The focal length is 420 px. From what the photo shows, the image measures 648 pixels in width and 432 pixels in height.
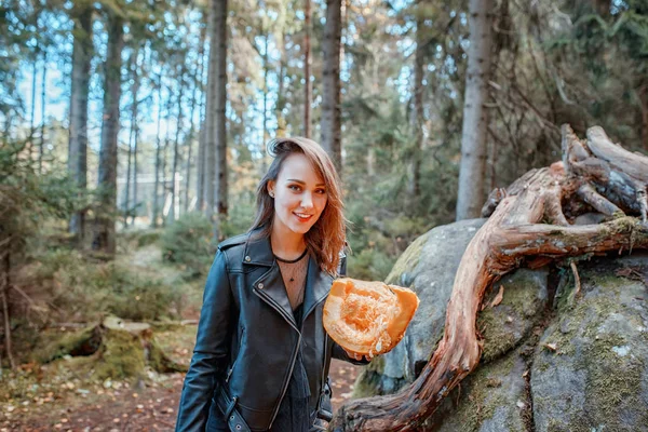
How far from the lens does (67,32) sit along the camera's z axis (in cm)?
999

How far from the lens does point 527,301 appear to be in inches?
110

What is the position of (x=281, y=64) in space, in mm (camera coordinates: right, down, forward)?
(-1902, -6764, 18750)

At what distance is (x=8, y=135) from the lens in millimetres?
6055

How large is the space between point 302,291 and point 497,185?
26.6 ft

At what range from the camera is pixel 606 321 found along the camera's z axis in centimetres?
236

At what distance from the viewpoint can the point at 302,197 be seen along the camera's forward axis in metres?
1.93

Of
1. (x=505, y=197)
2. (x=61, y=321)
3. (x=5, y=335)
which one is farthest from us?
(x=61, y=321)

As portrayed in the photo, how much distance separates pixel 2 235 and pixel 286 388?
16.7 ft

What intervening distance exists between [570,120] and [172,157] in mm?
43801

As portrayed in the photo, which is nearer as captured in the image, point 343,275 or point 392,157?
point 343,275

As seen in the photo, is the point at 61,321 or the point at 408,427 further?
the point at 61,321

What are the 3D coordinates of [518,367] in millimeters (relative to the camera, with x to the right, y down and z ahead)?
(1158, 901, 2498)

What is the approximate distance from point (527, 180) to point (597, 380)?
7.28 ft

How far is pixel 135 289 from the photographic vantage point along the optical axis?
314 inches

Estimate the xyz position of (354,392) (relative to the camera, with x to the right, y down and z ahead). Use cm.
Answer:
(29, 164, 390)

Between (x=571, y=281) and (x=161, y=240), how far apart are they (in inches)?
505

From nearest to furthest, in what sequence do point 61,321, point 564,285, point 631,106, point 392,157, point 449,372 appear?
1. point 449,372
2. point 564,285
3. point 61,321
4. point 631,106
5. point 392,157

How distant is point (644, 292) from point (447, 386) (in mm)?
1296

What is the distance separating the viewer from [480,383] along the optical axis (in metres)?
2.51

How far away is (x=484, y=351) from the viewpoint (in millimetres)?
2615

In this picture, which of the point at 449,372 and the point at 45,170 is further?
the point at 45,170

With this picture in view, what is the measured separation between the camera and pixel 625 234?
105 inches
